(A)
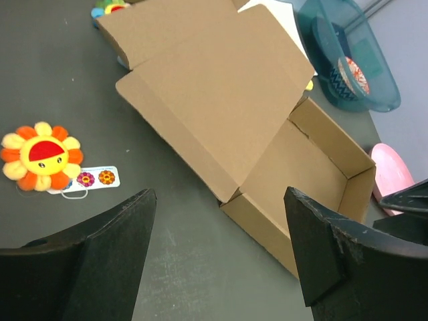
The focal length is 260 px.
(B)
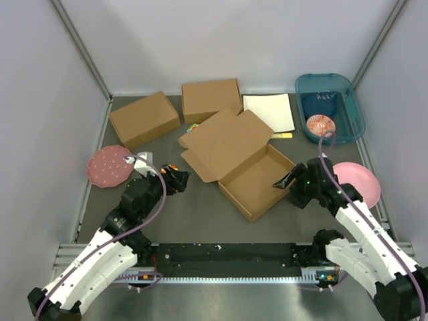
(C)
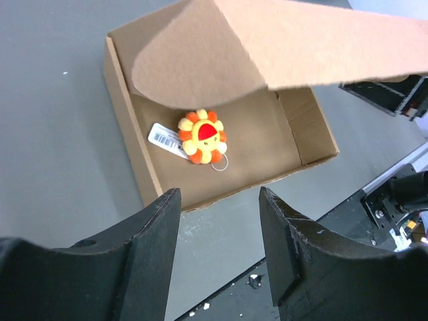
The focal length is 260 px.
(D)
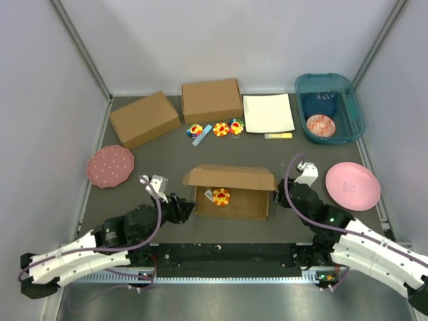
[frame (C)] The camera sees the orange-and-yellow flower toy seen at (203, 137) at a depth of 31 cm.
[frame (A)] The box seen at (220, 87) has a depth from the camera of 34 cm.
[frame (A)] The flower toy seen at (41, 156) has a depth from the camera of 25 cm.
